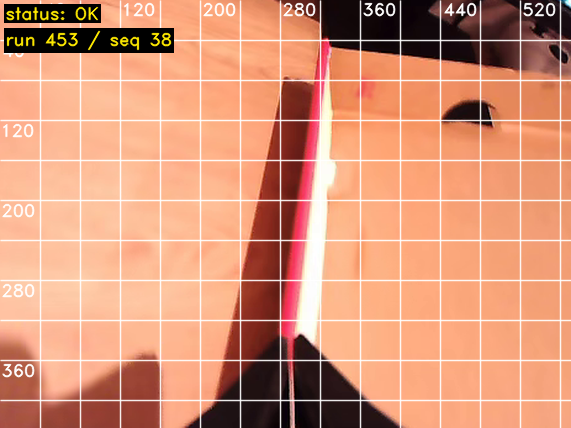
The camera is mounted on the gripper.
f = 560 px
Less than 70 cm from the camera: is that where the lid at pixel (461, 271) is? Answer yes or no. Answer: Yes
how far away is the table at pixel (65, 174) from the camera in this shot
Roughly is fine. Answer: About 29 cm
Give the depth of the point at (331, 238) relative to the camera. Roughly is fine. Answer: About 32 cm
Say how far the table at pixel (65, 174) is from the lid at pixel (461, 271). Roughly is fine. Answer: About 22 cm
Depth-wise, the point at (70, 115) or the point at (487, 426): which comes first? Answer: The point at (487, 426)
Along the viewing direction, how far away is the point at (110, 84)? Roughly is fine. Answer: About 33 cm
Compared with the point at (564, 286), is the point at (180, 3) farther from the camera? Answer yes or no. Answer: Yes
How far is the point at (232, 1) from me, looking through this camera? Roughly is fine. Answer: About 44 cm
